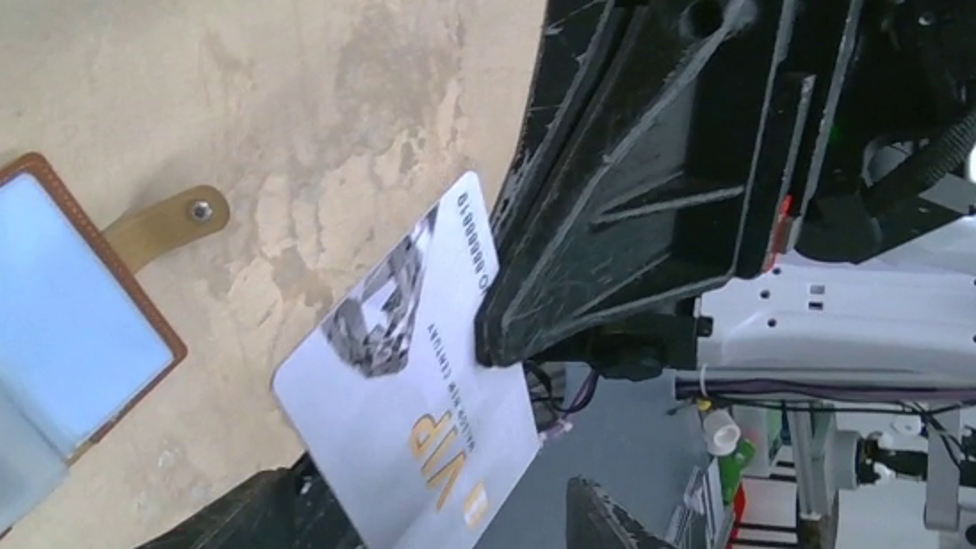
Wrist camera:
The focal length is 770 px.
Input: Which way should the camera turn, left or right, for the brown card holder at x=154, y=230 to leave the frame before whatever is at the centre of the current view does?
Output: Right.
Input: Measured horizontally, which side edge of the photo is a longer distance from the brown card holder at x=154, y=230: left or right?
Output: Right.
